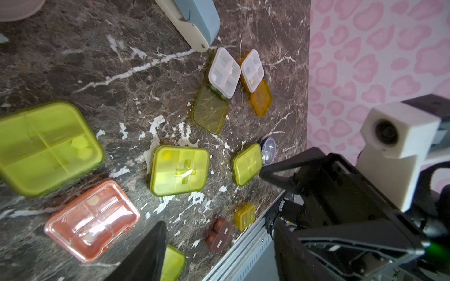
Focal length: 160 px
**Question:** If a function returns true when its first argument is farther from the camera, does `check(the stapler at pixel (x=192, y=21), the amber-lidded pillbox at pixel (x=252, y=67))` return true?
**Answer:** no

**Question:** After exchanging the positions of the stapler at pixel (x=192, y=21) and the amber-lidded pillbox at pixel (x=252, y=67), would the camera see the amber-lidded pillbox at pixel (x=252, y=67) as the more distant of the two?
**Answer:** no

